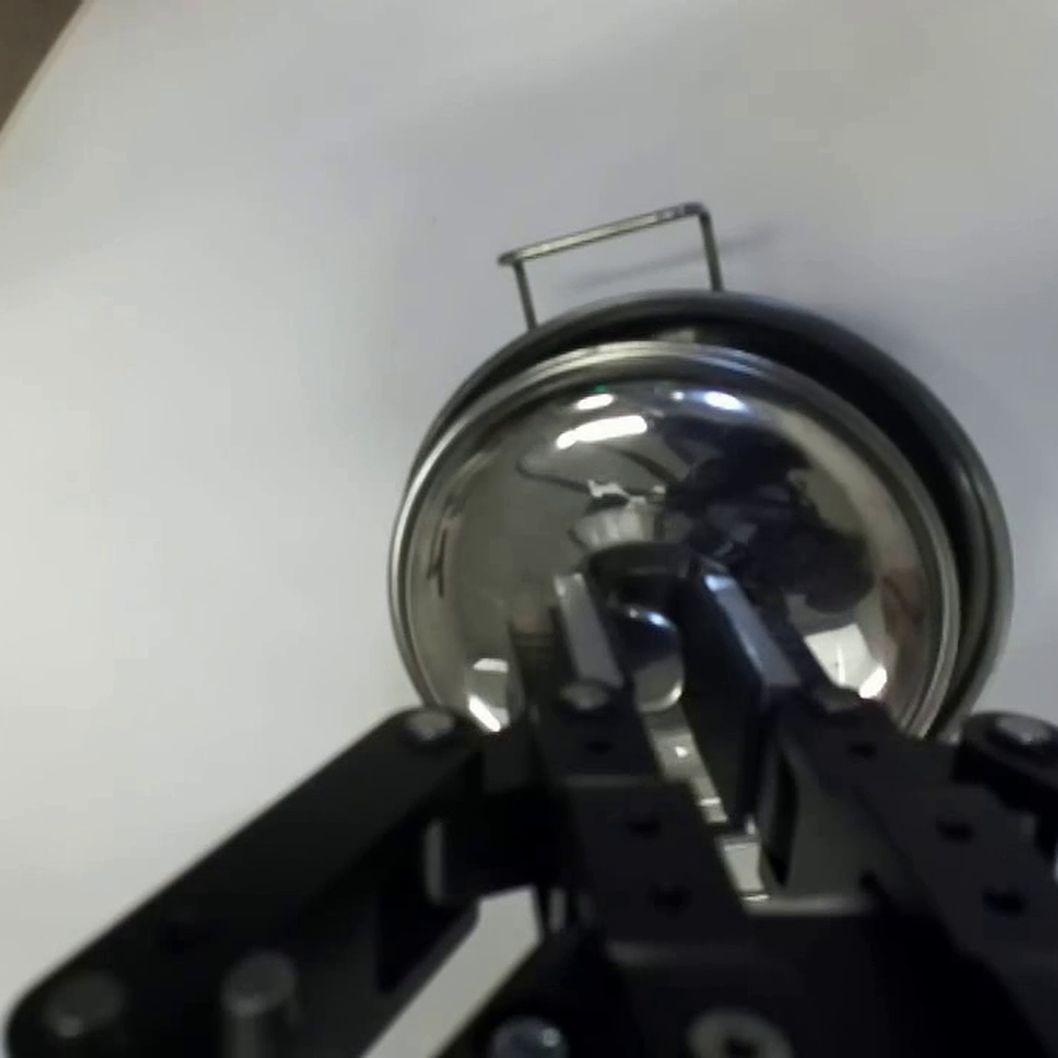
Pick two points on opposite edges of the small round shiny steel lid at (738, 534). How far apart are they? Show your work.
True span ≈ 9.3 cm
Endpoints: (398, 530), (947, 538)
Span in pixels = √((947 - 398)² + (538 - 530)²) = 549 px
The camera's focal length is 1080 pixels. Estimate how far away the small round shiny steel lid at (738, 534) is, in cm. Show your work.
Distance = focal length × true span / span in pixels = 1080 × 9.3 / 549 = 18.3 cm
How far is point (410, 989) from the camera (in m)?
0.11
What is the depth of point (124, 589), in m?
0.28
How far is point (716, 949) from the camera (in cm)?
8.2
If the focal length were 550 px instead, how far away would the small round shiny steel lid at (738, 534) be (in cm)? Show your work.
Distance = focal length × true span / span in pixels = 550 × 9.3 / 549 = 9.3 cm
